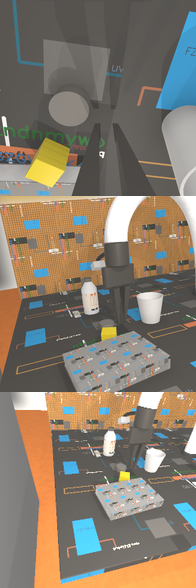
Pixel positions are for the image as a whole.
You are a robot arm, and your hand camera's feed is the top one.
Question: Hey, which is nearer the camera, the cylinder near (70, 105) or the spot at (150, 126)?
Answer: The cylinder near (70, 105).

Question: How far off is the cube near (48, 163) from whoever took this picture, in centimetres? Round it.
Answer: 20 centimetres.

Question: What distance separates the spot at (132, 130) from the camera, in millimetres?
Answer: 221 millimetres.

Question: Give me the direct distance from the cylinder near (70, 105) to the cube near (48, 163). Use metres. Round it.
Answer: 0.08 metres.

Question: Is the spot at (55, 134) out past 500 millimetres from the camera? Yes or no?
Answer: No.

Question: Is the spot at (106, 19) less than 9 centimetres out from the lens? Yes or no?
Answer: No.

